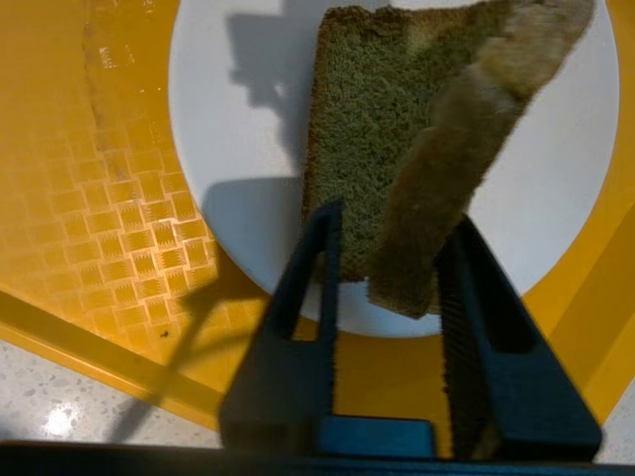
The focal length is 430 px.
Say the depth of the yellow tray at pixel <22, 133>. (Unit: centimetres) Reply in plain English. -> The range from the camera to the yellow tray at pixel <22, 133> is 16.9 cm.
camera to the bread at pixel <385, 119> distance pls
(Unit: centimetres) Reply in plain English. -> The distance between the camera and the bread at pixel <385, 119> comes out to 14.0 cm.
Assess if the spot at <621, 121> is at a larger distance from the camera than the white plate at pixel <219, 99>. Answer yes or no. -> yes
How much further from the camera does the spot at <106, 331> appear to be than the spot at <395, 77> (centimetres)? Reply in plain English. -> Along the optical axis, the spot at <106, 331> lies beyond the spot at <395, 77> by 4.9 cm.
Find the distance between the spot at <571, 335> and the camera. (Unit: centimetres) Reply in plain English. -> Looking through the camera, the spot at <571, 335> is about 22.9 cm away.
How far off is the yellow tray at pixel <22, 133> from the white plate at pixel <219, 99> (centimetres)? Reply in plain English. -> From the white plate at pixel <219, 99> to the yellow tray at pixel <22, 133> it is 7.5 cm.
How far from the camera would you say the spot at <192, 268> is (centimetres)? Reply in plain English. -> The spot at <192, 268> lies at roughly 18.9 cm from the camera.
